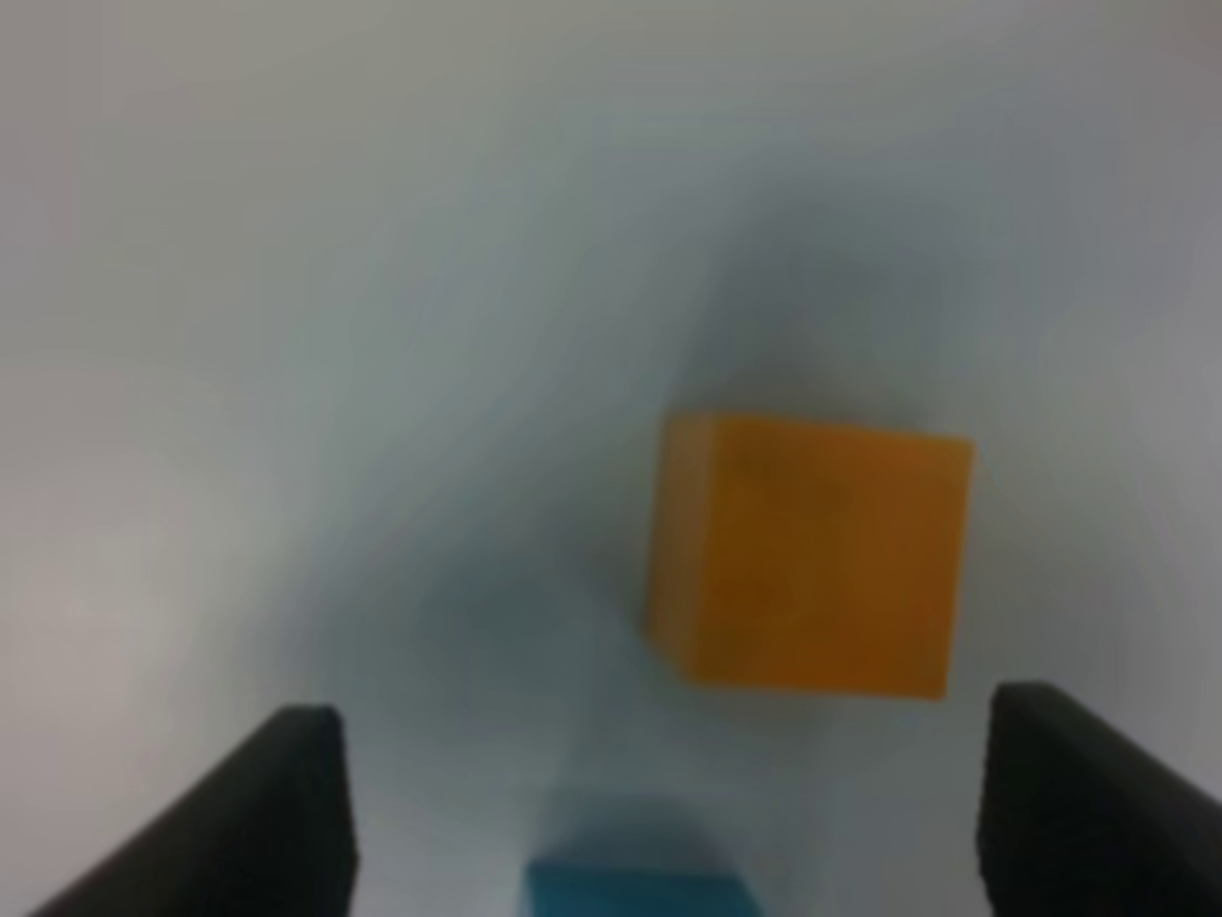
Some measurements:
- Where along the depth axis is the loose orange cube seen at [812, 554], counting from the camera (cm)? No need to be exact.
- About 16 centimetres from the camera.
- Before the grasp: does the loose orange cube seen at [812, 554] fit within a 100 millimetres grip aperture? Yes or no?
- Yes.
